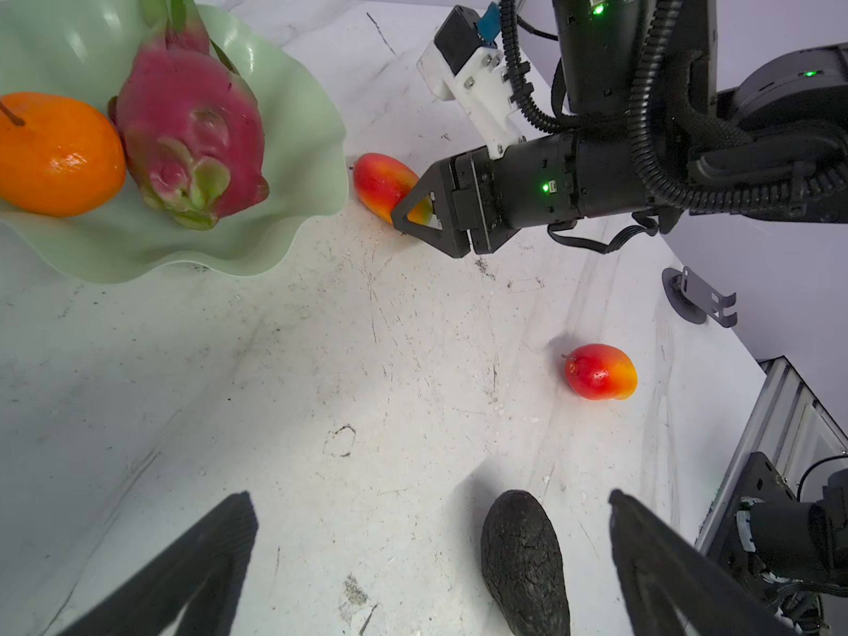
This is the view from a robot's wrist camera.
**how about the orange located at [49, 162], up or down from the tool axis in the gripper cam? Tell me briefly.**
Head up to aim at the orange located at [49, 162].

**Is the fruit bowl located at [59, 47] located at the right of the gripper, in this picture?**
no

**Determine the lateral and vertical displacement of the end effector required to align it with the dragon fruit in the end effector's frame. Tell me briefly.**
Correction is 0.14 m left and 0.09 m up.

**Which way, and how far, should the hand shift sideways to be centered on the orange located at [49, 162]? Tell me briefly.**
Roughly 0.19 m left for the orange located at [49, 162].

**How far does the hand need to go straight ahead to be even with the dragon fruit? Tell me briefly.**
0.17 m or so.

